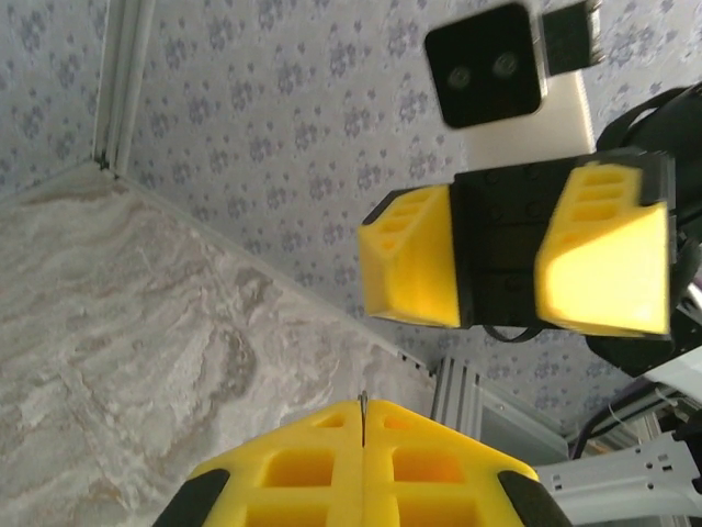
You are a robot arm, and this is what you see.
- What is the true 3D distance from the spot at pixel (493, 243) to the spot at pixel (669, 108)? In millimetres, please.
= 123
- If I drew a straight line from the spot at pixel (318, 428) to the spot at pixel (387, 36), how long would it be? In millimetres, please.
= 581
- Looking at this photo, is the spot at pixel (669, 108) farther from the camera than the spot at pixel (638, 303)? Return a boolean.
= true
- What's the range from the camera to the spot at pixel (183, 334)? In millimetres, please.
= 604
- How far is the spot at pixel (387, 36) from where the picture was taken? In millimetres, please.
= 557
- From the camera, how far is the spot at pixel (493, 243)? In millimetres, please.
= 182
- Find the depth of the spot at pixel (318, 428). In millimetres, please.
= 77
